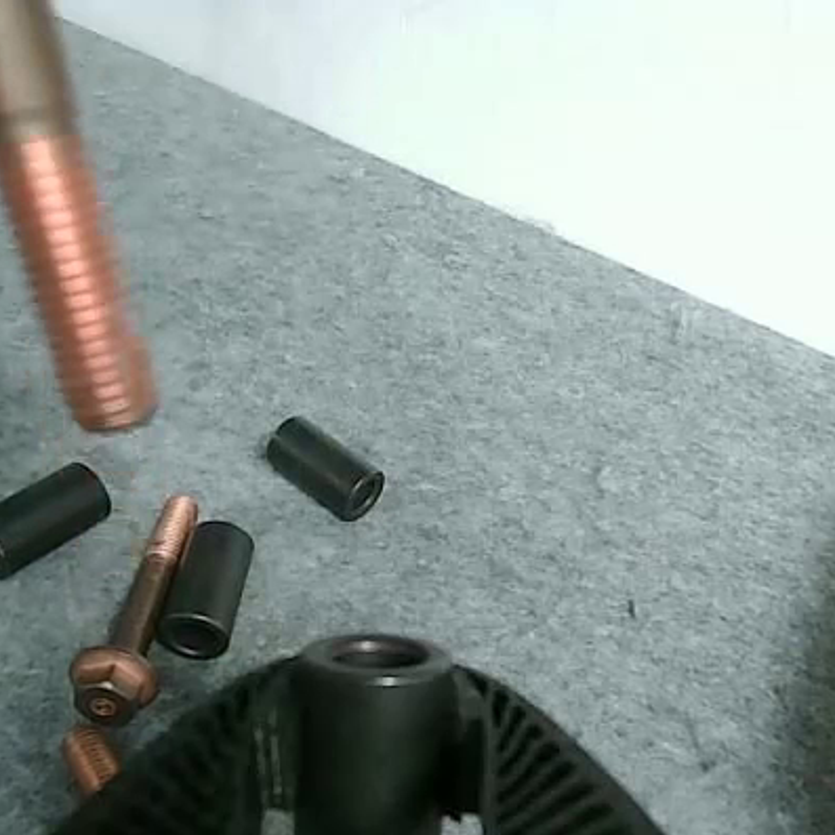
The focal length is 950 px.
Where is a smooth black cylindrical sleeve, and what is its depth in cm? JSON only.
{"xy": [66, 503], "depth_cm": 25.2}
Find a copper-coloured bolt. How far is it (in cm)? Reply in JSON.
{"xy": [112, 674], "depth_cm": 21.4}
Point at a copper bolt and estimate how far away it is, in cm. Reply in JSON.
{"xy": [5, 43], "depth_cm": 8.1}
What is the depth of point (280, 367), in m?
0.338
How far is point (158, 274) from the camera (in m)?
0.366
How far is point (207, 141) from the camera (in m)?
0.460
